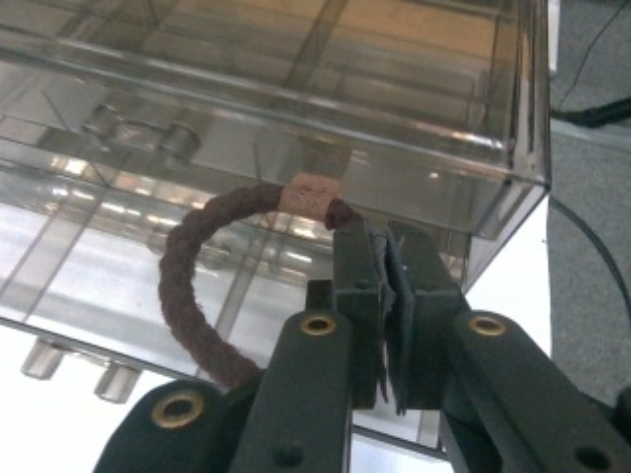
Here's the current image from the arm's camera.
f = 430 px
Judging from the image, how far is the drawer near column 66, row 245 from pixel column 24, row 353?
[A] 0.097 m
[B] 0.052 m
B
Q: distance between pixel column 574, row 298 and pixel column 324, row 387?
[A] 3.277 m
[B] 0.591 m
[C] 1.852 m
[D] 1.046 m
D
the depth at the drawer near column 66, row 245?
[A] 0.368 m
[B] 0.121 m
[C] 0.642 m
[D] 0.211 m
D
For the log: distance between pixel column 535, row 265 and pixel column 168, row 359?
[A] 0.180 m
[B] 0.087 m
A
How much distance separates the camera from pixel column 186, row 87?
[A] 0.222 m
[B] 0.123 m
B
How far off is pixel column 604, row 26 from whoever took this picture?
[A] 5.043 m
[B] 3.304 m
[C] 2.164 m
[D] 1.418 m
D
